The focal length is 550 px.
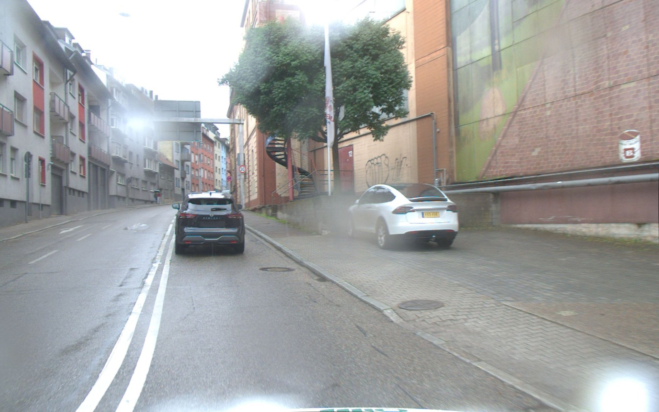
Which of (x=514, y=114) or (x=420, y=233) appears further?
(x=514, y=114)

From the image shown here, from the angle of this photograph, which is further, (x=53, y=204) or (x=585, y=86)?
(x=53, y=204)

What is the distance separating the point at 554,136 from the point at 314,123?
27.8ft

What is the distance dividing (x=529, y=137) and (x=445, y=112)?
15.5 ft

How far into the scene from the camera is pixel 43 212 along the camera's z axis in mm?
31408

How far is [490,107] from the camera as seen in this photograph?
21.6 meters

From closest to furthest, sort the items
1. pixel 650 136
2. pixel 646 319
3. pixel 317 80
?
pixel 646 319 → pixel 650 136 → pixel 317 80

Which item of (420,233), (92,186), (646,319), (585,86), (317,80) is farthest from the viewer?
(92,186)

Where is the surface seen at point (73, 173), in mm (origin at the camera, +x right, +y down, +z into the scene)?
(-20028, -2130, 42516)

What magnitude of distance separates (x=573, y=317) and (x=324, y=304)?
3632 millimetres

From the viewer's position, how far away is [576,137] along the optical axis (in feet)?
59.3

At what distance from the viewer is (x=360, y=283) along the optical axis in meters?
10.3

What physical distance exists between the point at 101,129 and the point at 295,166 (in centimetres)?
2413

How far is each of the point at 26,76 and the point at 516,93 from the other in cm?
2491

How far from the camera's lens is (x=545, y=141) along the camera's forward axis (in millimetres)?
19239

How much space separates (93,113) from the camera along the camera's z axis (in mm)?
51464

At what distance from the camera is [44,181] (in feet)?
109

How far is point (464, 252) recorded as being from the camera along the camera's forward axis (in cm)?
1452

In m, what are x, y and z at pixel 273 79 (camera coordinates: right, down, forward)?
(-2.26, -4.30, 20.36)

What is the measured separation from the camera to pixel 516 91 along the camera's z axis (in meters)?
20.4

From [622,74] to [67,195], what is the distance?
35535mm

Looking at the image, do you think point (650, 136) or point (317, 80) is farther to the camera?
point (317, 80)

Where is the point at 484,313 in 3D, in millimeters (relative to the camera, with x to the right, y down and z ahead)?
(2104, 1481, 7776)
